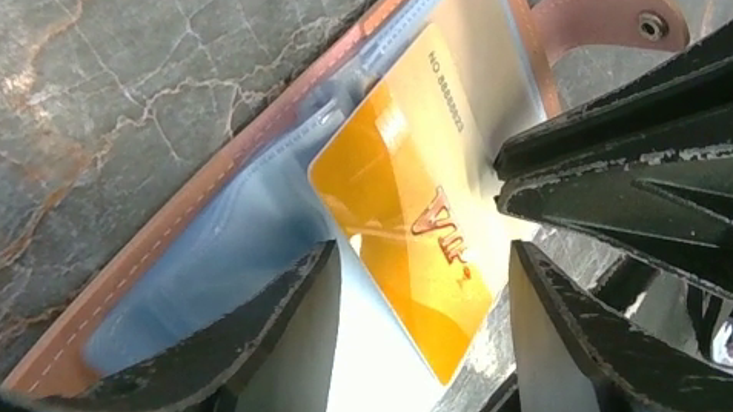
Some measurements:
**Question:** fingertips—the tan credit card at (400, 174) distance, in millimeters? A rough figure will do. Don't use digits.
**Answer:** twenty-three millimetres

